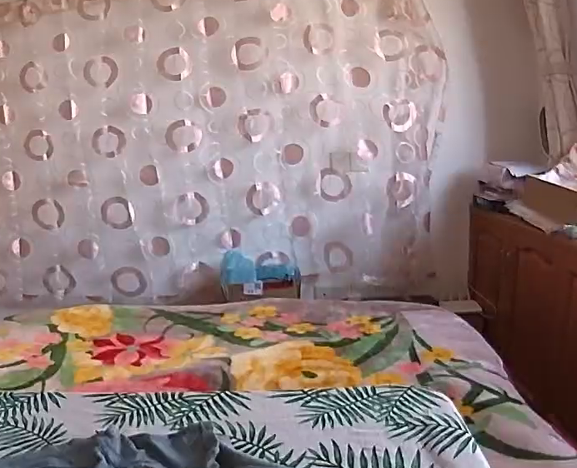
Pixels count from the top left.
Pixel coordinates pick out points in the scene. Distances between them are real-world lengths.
So how far is the spot at pixel (249,29) from the spot at pixel (88,283)?
Somewhere around 1.32 metres.
which of the spot at pixel (389,72) and the spot at pixel (419,327) does the camera see from farther away
The spot at pixel (389,72), I'd say.
Tell me the distance from the viewpoint to the spot at pixel (137,168).
Close to 2.25 metres.
What's the z-distance of the spot at pixel (321,120) from the camera?
The depth is 2.29 metres.
the depth at the spot at pixel (333,210)?
The camera is 2.34 metres from the spot at pixel (333,210).
Taking depth into account, what's the distance between the spot at pixel (137,168) and the spot at pixel (419,327)?
approx 1.39 metres
how far is the spot at pixel (389,72) from the spot at pixel (333,210) in real life
Just about 0.66 metres.
How far from the camera would you say the spot at pixel (88,283) is?
Maybe 2.27 metres.
